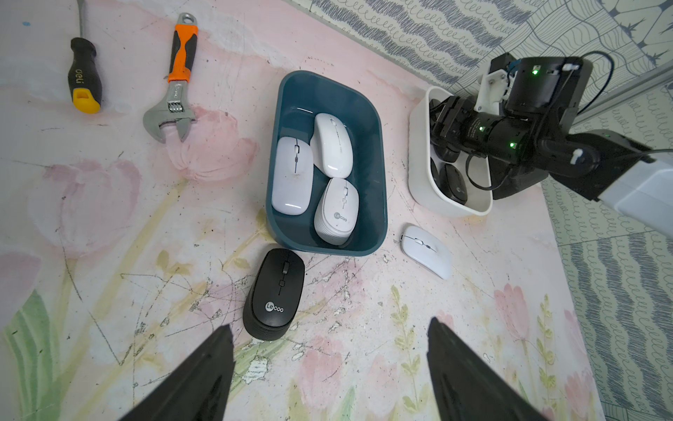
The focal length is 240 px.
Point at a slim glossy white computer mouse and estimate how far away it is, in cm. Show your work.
Location: (421, 246)
Edge pixels: (402, 234), (451, 266)
Apparent size = sqrt((451 - 402)^2 + (266 - 234)^2) = 59 px
Actual size: about 10.2 cm
Depth = focal length * actual size / apparent size = 240 * 10.2 / 59 = 41.5 cm
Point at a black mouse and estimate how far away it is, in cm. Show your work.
Location: (272, 303)
Edge pixels: (252, 285), (298, 305)
Apparent size = sqrt((298 - 252)^2 + (305 - 285)^2) = 50 px
Actual size: about 5.7 cm
Depth = focal length * actual size / apparent size = 240 * 5.7 / 50 = 27.4 cm
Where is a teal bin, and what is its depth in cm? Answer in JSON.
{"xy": [309, 95], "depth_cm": 37.1}
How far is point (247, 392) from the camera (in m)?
0.256
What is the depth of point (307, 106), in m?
0.388
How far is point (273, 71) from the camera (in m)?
0.398
